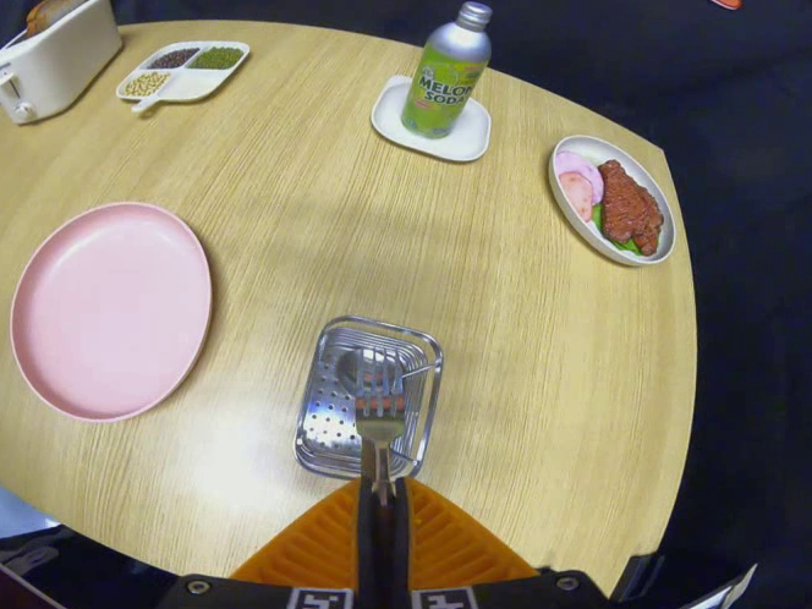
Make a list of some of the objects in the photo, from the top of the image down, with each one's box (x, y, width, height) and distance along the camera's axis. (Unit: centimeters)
- green soda bottle: [401, 1, 91, 137], 27.5 cm
- white divided tray: [116, 40, 133, 63], 35.8 cm
- brown fried meat: [598, 160, 65, 96], 39.2 cm
- pink round plate: [11, 202, 201, 220], 29.2 cm

